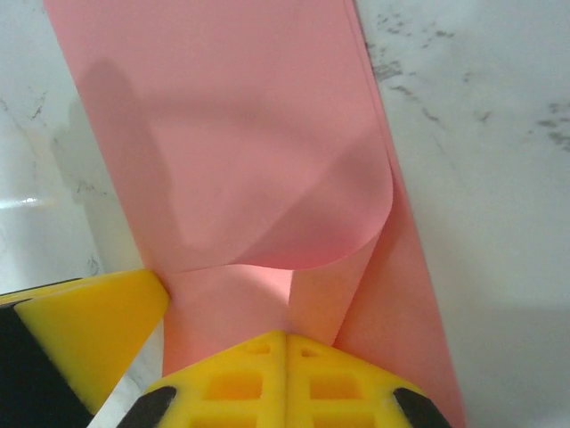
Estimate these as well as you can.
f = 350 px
**Question:** Measure how much further back the paper near <240, 134> is relative to the spot at <555, 119>. Use metres.
**Answer:** 0.04 m

**Question:** Does the spot at <55, 159> lie farther from the camera than the spot at <386, 256>?
**Answer:** yep

**Question:** Compare the spot at <35, 205> with the spot at <256, 139>: which one is closer to the camera?
**Answer:** the spot at <256, 139>

**Question:** What's the 3D distance the spot at <55, 159> to the paper near <240, 134> (metres)?
**Answer:** 0.11 m

**Question:** Does the spot at <248, 368> sit beyond the 0.029 m mark from the camera?
**Answer:** yep

